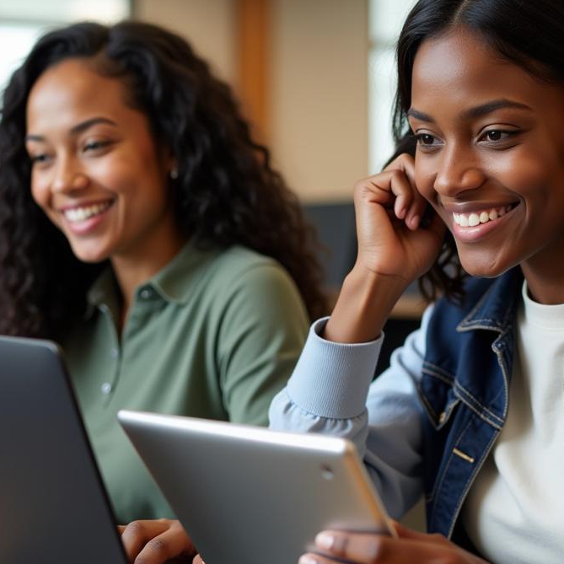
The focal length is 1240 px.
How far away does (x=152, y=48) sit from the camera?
6.12ft

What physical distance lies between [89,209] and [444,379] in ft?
2.31

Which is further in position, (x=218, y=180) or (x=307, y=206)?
(x=307, y=206)

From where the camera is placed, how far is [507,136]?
110cm

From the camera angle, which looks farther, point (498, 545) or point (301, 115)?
point (301, 115)

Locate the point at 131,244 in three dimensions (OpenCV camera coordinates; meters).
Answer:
(-0.22, -0.05, 1.82)

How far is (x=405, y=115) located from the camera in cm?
130

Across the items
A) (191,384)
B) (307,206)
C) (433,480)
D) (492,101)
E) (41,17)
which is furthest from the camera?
(41,17)

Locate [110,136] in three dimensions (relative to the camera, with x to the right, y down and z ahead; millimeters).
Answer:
(-249, -211, 1800)

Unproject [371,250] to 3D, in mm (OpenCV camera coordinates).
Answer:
(93, -32, 1284)

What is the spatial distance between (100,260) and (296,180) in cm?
651

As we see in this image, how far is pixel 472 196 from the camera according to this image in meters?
1.13

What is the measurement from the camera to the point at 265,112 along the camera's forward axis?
833 cm

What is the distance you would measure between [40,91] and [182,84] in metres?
0.21

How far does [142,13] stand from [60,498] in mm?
7304

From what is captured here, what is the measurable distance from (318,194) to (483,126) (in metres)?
7.42

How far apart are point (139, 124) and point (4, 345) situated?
1.02 meters

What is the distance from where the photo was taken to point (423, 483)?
1329 mm

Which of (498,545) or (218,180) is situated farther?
(218,180)

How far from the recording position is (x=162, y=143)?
1867 mm

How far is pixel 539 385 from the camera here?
3.95 ft

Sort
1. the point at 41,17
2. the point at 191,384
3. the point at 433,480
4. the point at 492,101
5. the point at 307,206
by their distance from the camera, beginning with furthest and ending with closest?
the point at 41,17, the point at 307,206, the point at 191,384, the point at 433,480, the point at 492,101

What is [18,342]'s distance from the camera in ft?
2.77
